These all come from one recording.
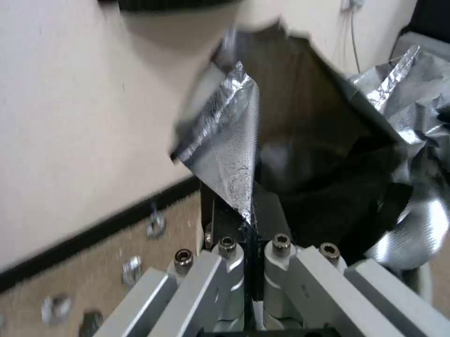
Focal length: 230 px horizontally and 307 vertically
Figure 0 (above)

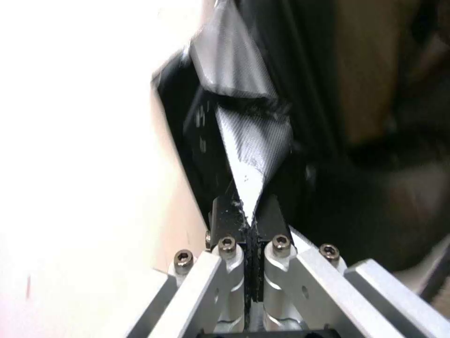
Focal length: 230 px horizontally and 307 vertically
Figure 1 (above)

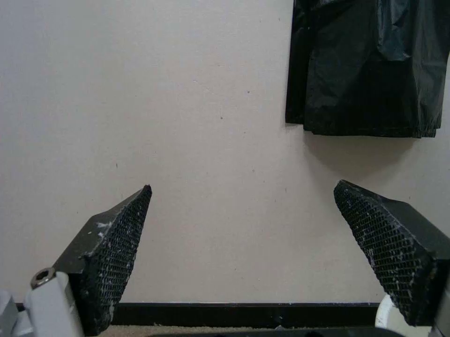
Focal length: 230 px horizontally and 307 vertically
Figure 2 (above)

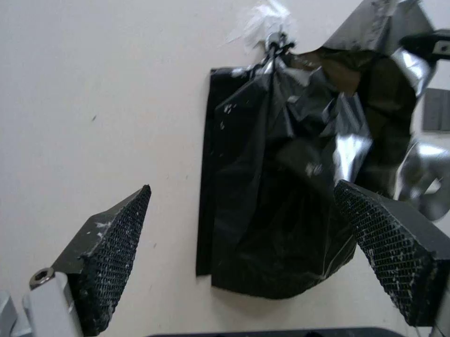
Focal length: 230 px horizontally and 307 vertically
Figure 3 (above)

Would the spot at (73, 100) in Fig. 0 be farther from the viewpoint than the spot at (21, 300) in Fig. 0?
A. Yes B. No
B

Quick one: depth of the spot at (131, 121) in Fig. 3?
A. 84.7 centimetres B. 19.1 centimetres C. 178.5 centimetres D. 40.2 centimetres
D

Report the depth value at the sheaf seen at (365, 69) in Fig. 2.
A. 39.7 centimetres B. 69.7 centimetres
A

